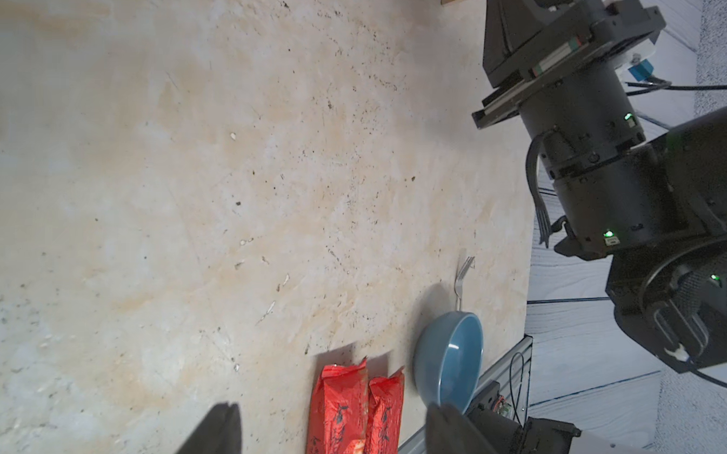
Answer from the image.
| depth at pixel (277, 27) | 0.232 m. |
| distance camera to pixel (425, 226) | 0.417 m. |
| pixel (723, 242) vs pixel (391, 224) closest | Pixel (723, 242). |
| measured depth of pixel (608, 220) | 0.231 m. |
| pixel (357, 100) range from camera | 0.304 m. |
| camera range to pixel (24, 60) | 0.134 m. |
